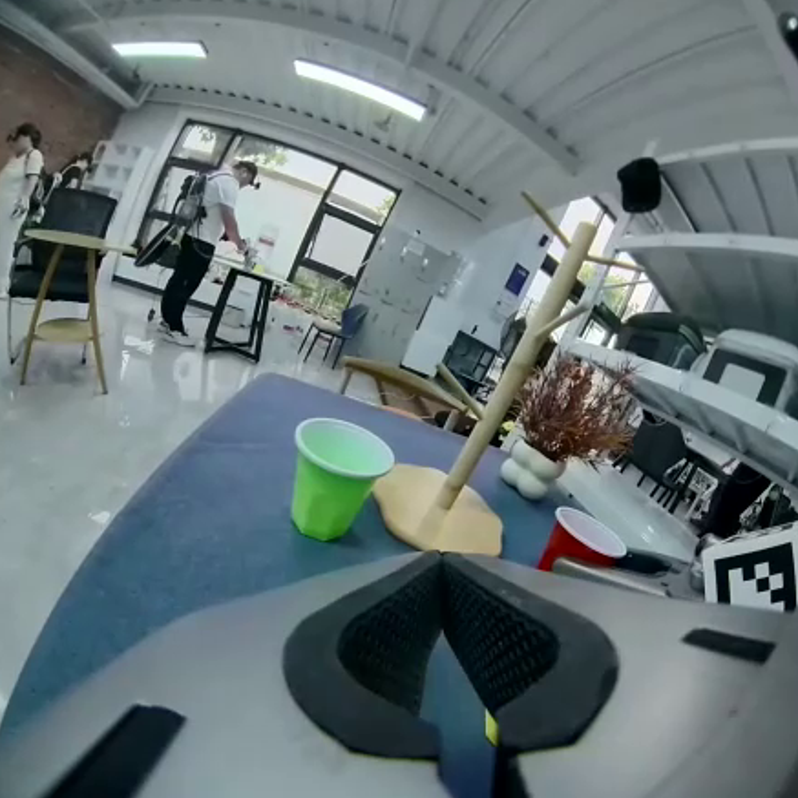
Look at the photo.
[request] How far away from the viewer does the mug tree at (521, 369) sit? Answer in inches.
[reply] 9.9 in
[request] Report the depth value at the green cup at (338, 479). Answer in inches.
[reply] 6.7 in
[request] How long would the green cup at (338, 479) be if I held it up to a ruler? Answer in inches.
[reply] 3.7 in
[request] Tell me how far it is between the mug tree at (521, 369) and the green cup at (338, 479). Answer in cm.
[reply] 18.7 cm
